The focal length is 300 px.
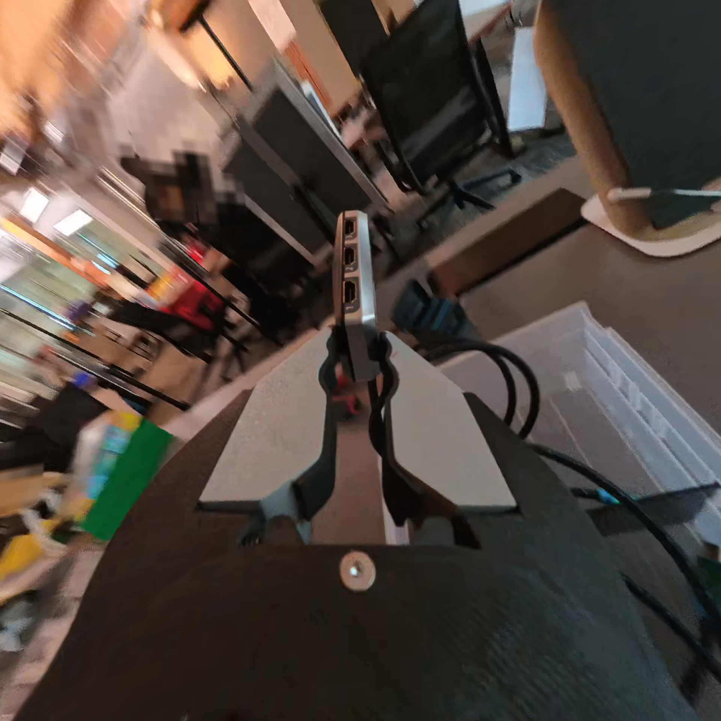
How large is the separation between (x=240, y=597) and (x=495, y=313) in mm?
453

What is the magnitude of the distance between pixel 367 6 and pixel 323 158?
2207mm

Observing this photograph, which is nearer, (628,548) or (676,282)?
(628,548)

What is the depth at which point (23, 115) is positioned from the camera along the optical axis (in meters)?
4.10

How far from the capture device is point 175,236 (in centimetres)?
230.0

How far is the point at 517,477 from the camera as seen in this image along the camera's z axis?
69 millimetres

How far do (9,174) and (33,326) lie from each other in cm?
220.2

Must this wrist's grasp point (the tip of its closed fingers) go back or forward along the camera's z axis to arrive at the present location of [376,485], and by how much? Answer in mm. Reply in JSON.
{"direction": "forward", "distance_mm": 241}

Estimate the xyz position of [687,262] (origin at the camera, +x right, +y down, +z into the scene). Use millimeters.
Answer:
(345, -104, 319)

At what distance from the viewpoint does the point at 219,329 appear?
7.853 ft

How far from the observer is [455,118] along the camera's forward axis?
4.965ft

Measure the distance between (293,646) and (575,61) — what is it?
0.38 m

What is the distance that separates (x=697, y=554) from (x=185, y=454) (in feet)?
1.06

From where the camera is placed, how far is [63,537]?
75.3 centimetres

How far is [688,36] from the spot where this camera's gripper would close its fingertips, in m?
0.33

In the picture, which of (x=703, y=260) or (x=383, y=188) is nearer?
(x=703, y=260)

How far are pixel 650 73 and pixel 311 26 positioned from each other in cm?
491.3

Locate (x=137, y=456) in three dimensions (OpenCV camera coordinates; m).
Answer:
(-0.585, 0.251, 0.793)

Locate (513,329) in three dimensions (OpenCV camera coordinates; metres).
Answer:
(0.202, -0.040, 0.400)

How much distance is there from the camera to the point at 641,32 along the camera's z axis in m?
0.22

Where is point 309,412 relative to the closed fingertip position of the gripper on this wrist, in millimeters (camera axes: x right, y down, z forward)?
(-14, 30, -66)

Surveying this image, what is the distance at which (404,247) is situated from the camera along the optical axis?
7.314ft

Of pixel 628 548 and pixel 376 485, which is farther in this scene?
pixel 376 485

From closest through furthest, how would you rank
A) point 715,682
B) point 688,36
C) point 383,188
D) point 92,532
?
point 715,682 < point 688,36 < point 92,532 < point 383,188

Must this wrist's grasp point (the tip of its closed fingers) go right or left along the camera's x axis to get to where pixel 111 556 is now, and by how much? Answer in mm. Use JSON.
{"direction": "left", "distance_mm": 45}

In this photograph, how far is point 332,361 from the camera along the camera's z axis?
11.0cm

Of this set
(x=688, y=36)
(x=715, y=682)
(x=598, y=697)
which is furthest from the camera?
(x=688, y=36)
